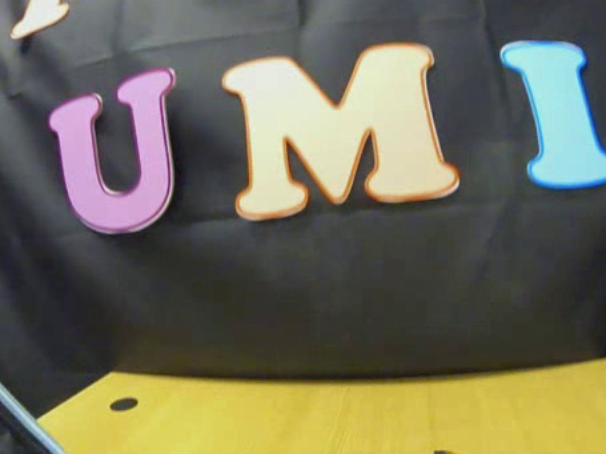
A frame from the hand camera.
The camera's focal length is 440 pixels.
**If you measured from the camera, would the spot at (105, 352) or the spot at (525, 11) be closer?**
Should be the spot at (525, 11).

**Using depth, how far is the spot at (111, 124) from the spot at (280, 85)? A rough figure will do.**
Around 0.33 meters, point to point.

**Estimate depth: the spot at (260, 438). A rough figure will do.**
Roughly 0.54 meters.

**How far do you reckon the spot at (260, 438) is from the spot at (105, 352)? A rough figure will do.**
Just about 0.43 meters.

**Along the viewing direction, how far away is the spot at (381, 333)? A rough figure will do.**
I'd estimate 0.68 meters.

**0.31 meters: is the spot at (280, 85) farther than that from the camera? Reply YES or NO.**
YES

